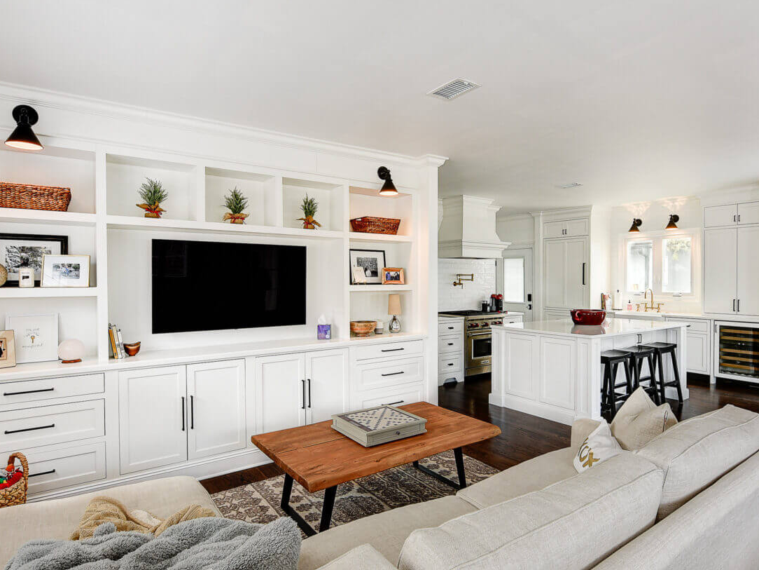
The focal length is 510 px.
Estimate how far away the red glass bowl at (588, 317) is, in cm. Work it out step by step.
Endpoints: (571, 317), (605, 317)
True span ≈ 36.2 cm
Span in pixels = 605 - 571 = 34 px
Distance from the camera = focal length × true span / span in pixels = 510 × 36.2 / 34 = 543.0 cm
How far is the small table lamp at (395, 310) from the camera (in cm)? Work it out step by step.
Endpoints: (394, 293), (394, 332)
True span ≈ 37.3 cm
Span in pixels = 332 - 293 = 39 px
Distance from the camera = focal length × true span / span in pixels = 510 × 37.3 / 39 = 487.8 cm
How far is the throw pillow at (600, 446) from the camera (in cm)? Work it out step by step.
Endpoints: (573, 465), (617, 441)
True span ≈ 21.6 cm
Span in pixels = √((617 - 573)² + (465 - 441)²) = 50 px
Distance from the camera = focal length × true span / span in pixels = 510 × 21.6 / 50 = 220.3 cm
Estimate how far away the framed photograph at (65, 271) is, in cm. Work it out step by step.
Endpoints: (42, 271), (89, 271)
True span ≈ 30.0 cm
Span in pixels = 89 - 42 = 47 px
Distance from the camera = focal length × true span / span in pixels = 510 × 30.0 / 47 = 325.5 cm
